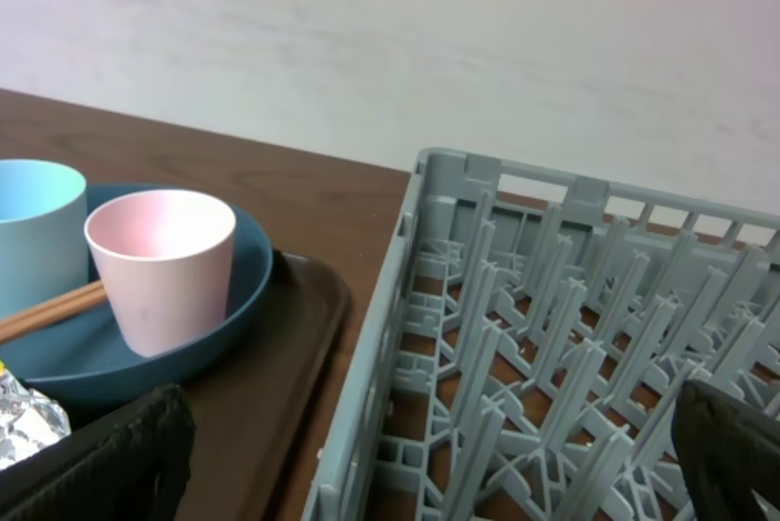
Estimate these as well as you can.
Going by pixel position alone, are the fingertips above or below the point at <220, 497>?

Above

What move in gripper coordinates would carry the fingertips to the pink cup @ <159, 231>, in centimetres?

Left by 16.2 cm, then down by 4.7 cm, then forward by 20.5 cm

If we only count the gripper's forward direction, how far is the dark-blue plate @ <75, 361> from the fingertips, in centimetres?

15.6 cm

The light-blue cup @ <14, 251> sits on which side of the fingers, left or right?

Left

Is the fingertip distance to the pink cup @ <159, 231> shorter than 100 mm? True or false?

False

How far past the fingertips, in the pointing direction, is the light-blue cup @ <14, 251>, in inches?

6.2 in

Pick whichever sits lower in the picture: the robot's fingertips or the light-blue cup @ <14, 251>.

The robot's fingertips

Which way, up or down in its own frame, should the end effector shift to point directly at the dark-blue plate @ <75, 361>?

Down

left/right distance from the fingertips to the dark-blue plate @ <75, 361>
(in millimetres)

Left by 201 mm

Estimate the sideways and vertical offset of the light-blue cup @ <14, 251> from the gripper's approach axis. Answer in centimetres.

Left by 21.4 cm, then down by 3.9 cm

